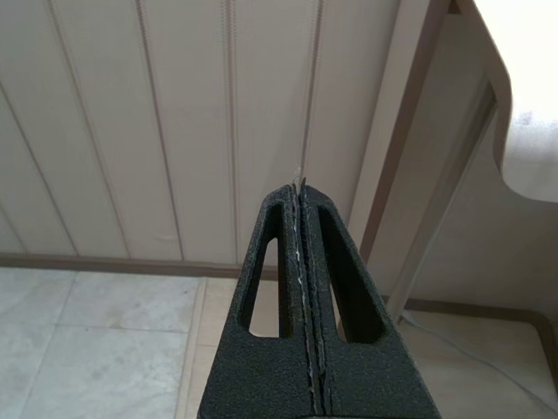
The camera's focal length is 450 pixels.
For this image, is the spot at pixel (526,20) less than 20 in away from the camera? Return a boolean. true
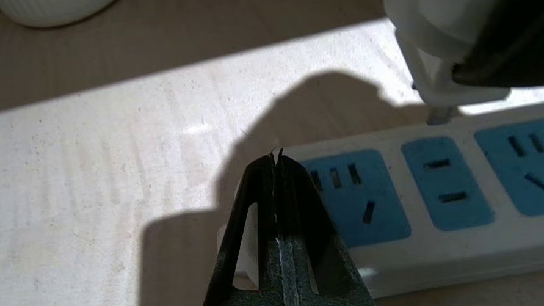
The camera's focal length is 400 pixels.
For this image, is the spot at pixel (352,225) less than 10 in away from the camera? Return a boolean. true
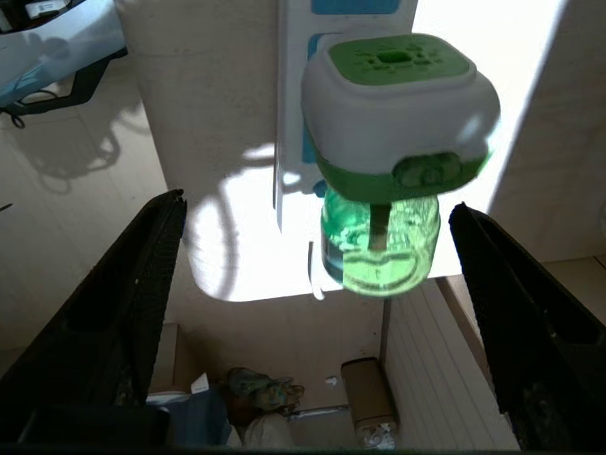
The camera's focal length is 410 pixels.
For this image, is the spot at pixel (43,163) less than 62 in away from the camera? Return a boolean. true
